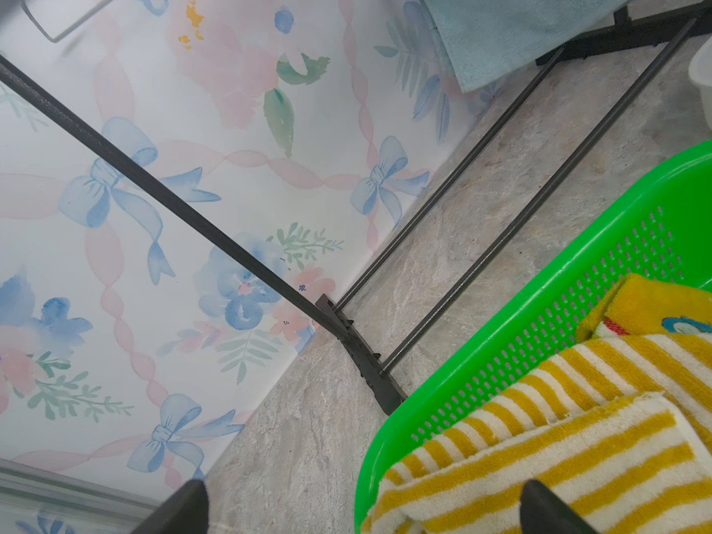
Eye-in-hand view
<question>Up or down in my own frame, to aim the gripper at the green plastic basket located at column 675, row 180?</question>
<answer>up</answer>
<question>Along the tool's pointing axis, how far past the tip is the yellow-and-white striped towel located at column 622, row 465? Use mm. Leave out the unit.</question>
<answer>50</answer>
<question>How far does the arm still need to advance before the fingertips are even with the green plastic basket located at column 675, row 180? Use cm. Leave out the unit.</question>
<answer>17.9</answer>
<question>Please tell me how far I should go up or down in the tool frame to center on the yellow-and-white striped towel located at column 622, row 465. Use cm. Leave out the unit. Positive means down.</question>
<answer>+5.2</answer>
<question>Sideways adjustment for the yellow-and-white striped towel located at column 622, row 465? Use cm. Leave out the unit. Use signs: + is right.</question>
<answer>+12.4</answer>
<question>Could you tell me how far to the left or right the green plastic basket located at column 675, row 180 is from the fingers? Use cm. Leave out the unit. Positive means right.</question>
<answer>+21.1</answer>
